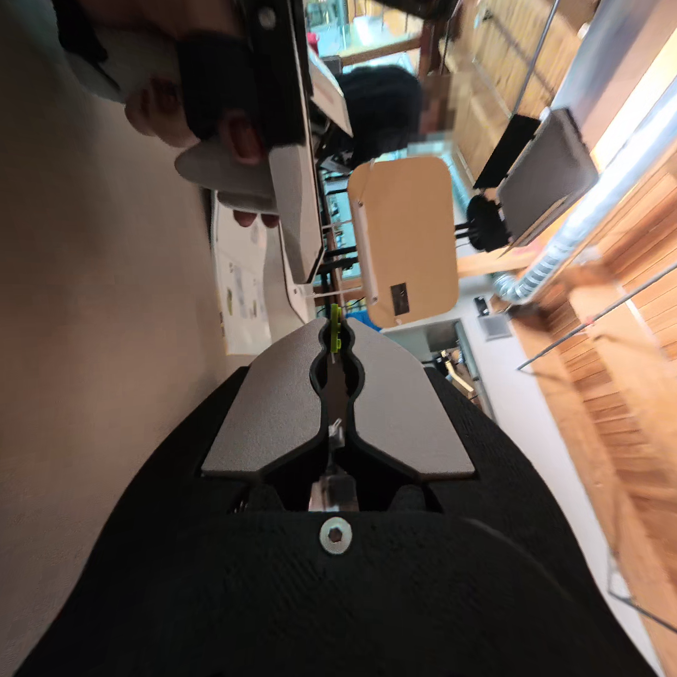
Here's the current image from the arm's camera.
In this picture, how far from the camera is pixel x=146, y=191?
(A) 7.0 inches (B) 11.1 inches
A
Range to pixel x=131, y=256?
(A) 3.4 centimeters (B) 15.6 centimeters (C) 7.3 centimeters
B
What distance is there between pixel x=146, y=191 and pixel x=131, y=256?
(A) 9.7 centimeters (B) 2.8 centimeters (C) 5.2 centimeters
C
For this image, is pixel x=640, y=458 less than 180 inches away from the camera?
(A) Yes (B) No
A
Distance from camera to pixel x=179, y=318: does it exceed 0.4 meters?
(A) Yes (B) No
B
